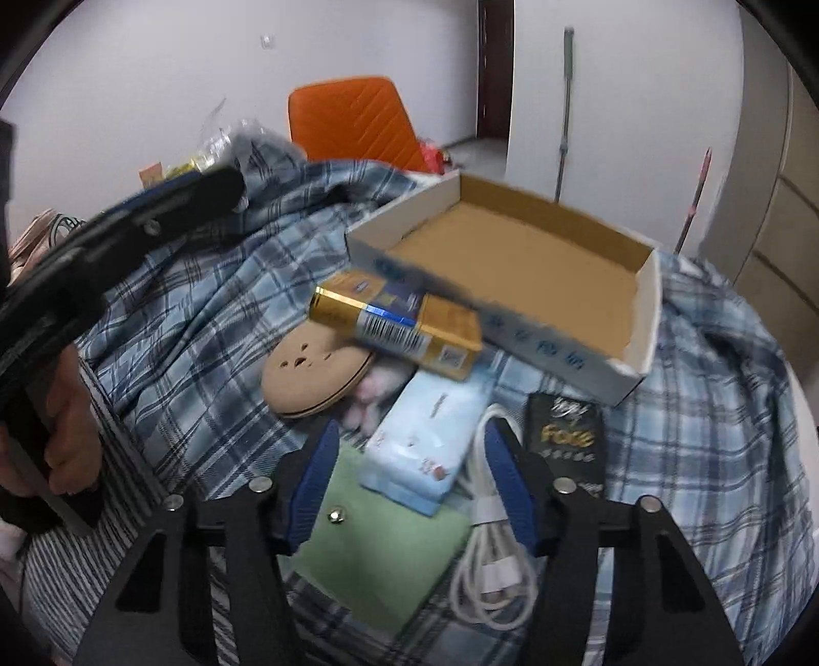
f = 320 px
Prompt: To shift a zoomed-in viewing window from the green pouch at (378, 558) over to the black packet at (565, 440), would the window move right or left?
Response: right

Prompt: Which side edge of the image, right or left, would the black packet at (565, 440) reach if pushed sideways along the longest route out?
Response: left

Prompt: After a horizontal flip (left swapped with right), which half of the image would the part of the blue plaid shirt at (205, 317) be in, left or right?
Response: right

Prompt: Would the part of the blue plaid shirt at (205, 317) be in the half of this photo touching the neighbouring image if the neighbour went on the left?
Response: yes

